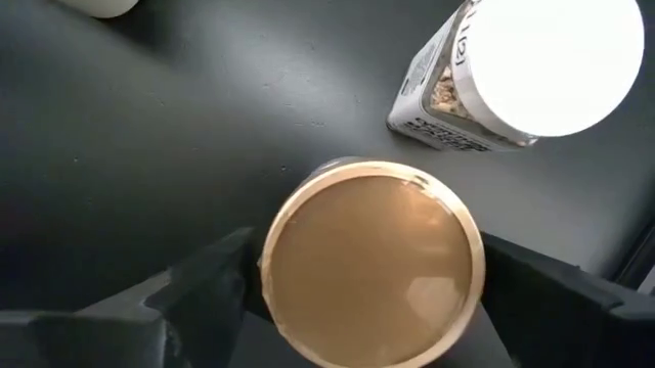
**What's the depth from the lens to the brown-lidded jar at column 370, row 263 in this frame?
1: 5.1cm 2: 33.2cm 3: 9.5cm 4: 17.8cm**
3: 9.5cm

